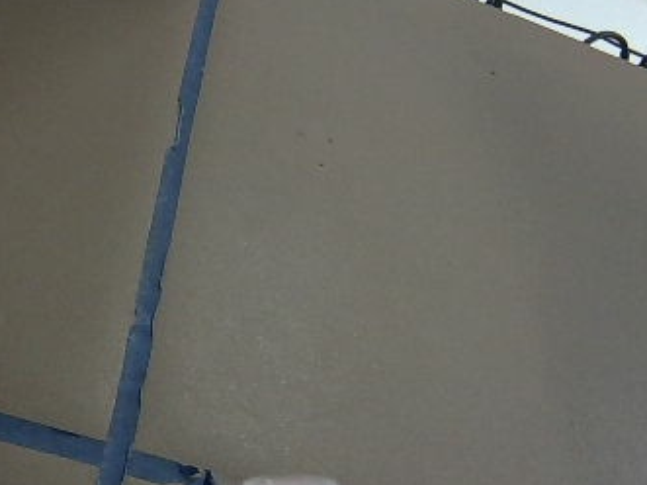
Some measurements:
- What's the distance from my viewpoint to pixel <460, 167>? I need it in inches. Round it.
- 20 inches
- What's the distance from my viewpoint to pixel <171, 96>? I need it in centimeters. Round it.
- 45 centimeters
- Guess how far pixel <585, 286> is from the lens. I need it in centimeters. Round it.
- 50 centimeters
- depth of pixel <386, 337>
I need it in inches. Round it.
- 16 inches
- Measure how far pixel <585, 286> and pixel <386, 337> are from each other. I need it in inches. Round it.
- 5 inches
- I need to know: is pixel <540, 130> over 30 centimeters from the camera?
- Yes
